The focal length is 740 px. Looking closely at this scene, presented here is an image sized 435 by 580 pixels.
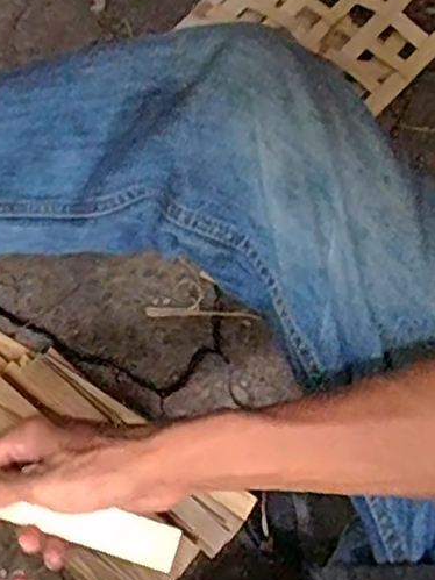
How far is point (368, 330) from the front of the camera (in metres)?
0.434

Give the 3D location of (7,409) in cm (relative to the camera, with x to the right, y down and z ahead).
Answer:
(-17.8, 10.1, 62.5)

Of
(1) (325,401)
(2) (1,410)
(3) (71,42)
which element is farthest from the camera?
(3) (71,42)

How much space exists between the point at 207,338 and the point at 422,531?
0.298 metres

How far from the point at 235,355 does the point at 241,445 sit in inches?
11.33

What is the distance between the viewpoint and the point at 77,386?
0.663m

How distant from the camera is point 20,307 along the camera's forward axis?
70.4 cm

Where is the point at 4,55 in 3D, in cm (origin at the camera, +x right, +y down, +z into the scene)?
(-24.2, -26.6, 80.2)

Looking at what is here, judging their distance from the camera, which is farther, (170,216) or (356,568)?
(356,568)

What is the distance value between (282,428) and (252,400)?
28.7cm

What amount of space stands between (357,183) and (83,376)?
348 millimetres

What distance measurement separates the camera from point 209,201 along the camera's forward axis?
0.438 metres

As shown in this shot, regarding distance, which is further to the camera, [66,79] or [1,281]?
[1,281]

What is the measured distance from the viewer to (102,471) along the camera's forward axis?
1.366 ft

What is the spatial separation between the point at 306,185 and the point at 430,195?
0.246 feet

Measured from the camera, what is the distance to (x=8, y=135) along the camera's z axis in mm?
509

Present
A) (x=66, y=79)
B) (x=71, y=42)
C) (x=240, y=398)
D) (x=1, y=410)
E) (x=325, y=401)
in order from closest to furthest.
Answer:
1. (x=325, y=401)
2. (x=66, y=79)
3. (x=1, y=410)
4. (x=240, y=398)
5. (x=71, y=42)

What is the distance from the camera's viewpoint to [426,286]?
425mm

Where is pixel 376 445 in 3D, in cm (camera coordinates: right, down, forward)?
(8.1, 8.0, 39.3)

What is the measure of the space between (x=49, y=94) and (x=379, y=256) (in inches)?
9.49

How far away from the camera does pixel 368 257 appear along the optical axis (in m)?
0.425

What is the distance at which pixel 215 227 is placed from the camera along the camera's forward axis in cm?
44.5

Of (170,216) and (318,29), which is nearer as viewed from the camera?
(170,216)
